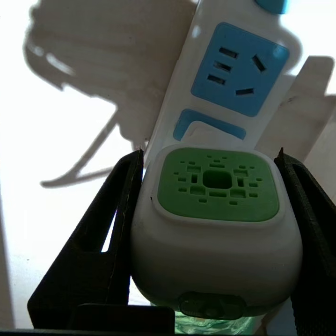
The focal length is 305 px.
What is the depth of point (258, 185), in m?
0.088
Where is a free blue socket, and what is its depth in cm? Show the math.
Pixel: (239, 70)
Endpoints: (224, 107), (255, 34)
Span in the image = sqrt((255 - 224)^2 + (107 - 34)^2) = 79 px
Physical span: about 4.0 cm
Depth = focal length * physical span / span in the image = 305 * 4.0 / 79 = 15.4 cm
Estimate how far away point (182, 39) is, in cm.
15.8
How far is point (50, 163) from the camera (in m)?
0.208
